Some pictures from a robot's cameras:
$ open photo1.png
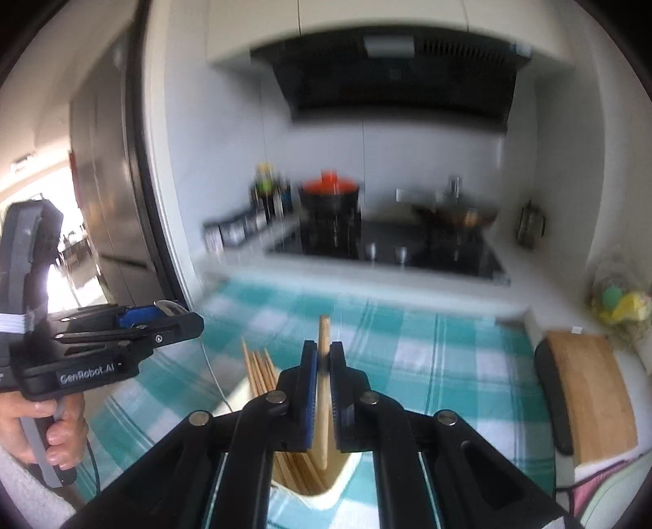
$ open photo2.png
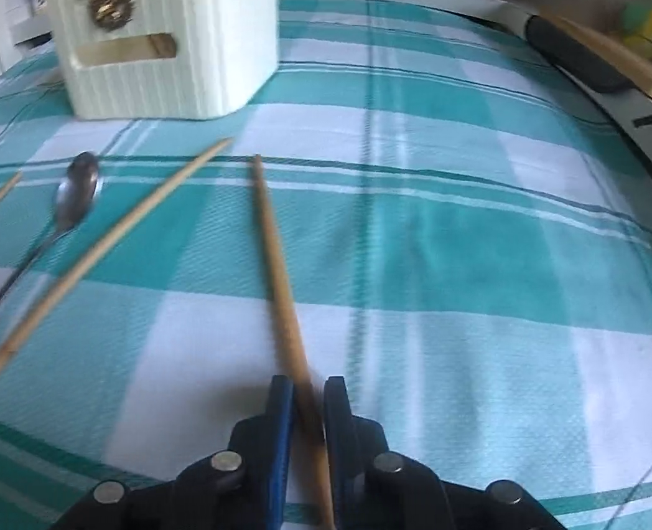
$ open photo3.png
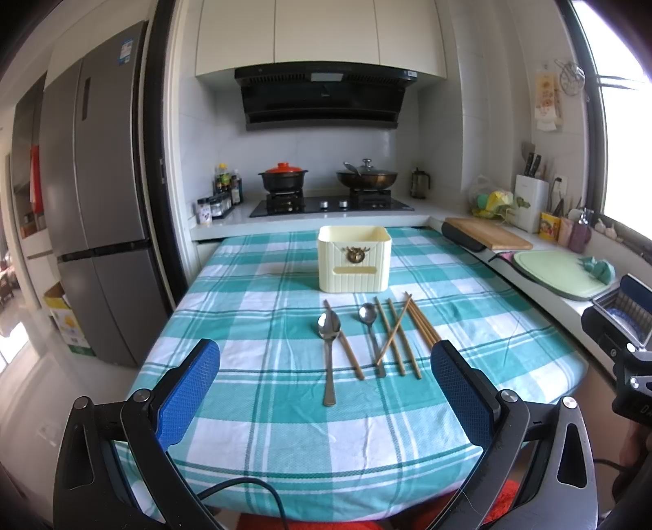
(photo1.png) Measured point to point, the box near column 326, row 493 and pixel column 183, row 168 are 88.3 centimeters apart.
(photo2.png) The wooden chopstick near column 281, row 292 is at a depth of 15.1 centimeters.
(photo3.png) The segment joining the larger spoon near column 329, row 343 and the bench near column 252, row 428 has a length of 20.2 centimeters.
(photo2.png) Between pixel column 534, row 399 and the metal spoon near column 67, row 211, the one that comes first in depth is pixel column 534, row 399.
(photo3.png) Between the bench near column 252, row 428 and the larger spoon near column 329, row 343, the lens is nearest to the bench.
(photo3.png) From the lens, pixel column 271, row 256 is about 78.9 centimeters away.
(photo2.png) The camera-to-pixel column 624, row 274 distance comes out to 17.1 centimeters.
